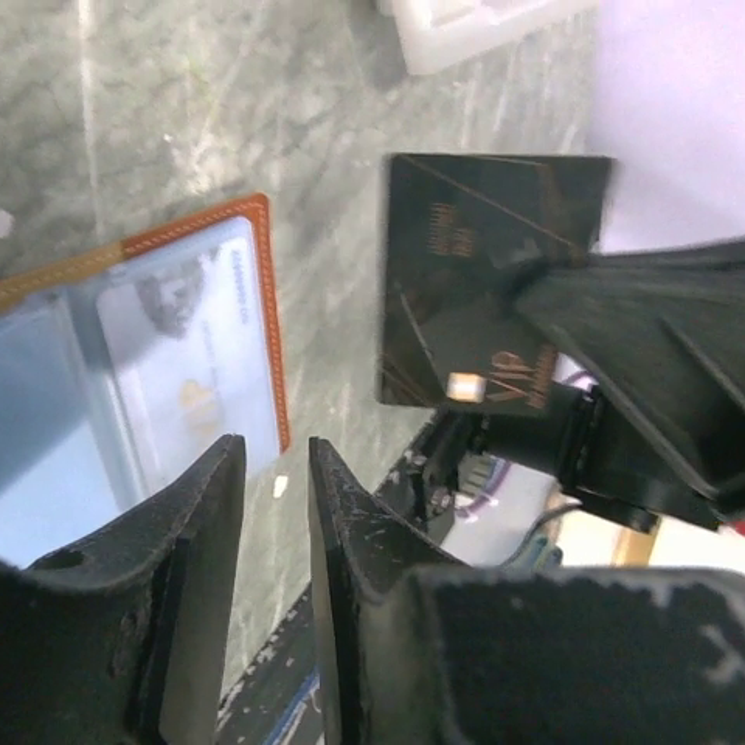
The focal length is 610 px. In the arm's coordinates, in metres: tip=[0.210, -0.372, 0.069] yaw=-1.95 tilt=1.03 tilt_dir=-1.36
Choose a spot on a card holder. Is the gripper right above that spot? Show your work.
Card holder: at (6, 419)
Where the gripper would land: (160, 402)
Offset right in the image ≈ -0.046 m
Offset up in the image ≈ 0.012 m (measured parallel to the ground, though from here the point appears below the landing spot)
Image right, in the arm's axes = (cos(yaw), sin(yaw)) = (cos(-1.95), sin(-1.95)) = (-0.370, -0.929)
Image up, in the arm's axes = (-sin(yaw), cos(yaw)) = (0.929, -0.370)
Move = offset right * image right + offset up * image up = -0.046 * (-0.370, -0.929) + 0.012 * (0.929, -0.370) = (0.028, 0.038) m
Goal = tip + move = (0.210, -0.372) + (0.028, 0.038) = (0.238, -0.334) m
Distance to move = sqrt(0.028^2 + 0.038^2) = 0.047 m
Lined up (within 0.02 m)? 0.047 >= 0.02, so no
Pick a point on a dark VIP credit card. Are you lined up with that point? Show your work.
Dark VIP credit card: at (478, 224)
Where the gripper would land: (160, 402)
Offset right in the image ≈ 0.047 m
Offset up in the image ≈ 0.051 m
Image right, in the arm's axes = (cos(yaw), sin(yaw)) = (cos(-1.95), sin(-1.95)) = (-0.370, -0.929)
Image up, in the arm's axes = (-sin(yaw), cos(yaw)) = (0.929, -0.370)
Move = offset right * image right + offset up * image up = 0.047 * (-0.370, -0.929) + 0.051 * (0.929, -0.370) = (0.030, -0.063) m
Goal = tip + move = (0.210, -0.372) + (0.030, -0.063) = (0.240, -0.435) m
Distance to move = sqrt(0.030^2 + (-0.063)^2) = 0.070 m
Lined up (within 0.02 m)? 0.070 >= 0.02, so no
